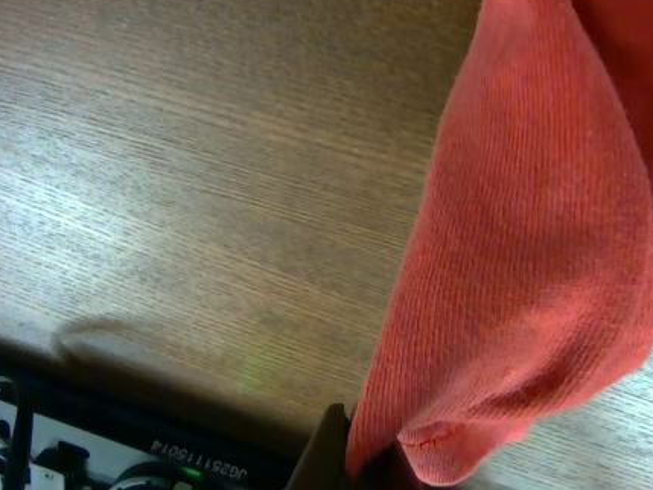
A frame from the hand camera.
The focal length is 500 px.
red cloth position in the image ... (539, 239)
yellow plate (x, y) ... Not in this picture
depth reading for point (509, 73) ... 14 centimetres
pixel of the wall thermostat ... Not in frame
